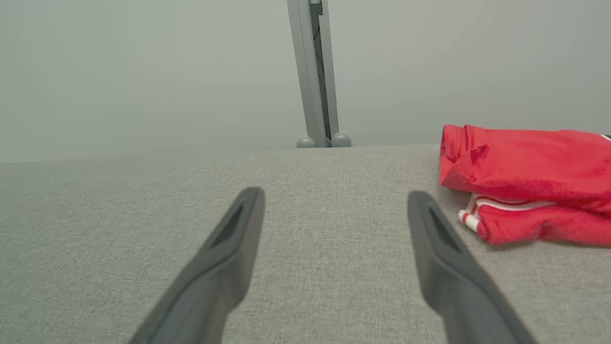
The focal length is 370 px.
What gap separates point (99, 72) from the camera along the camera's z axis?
0.764 meters

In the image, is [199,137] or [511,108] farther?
[199,137]

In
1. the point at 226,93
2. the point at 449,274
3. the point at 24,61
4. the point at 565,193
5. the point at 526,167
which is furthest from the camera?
the point at 24,61

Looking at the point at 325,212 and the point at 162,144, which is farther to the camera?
the point at 162,144

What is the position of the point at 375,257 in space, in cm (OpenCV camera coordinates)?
(4.9, 6.0, 25.0)

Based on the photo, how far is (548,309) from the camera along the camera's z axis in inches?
7.76

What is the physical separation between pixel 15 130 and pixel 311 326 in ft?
3.218

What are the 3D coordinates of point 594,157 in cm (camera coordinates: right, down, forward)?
(23.0, -1.2, 26.7)

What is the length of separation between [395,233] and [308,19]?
1.578 feet

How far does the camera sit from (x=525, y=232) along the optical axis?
0.232 m

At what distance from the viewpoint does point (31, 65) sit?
0.789 metres

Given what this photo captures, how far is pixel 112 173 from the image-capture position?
443 mm

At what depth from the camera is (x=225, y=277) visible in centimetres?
8.0

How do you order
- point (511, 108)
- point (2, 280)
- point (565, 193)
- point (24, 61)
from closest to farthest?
point (565, 193) → point (2, 280) → point (511, 108) → point (24, 61)

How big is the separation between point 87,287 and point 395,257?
0.721ft

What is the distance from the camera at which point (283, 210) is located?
0.314m

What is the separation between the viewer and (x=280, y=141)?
29.78 inches

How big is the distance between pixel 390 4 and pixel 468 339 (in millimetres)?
621

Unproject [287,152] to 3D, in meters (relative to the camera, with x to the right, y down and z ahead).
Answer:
(-0.022, -0.024, 0.435)

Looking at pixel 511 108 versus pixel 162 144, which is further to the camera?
pixel 162 144

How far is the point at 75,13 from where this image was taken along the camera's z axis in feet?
2.323

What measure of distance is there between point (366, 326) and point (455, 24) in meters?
0.548

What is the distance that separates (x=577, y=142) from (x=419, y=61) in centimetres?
38.3
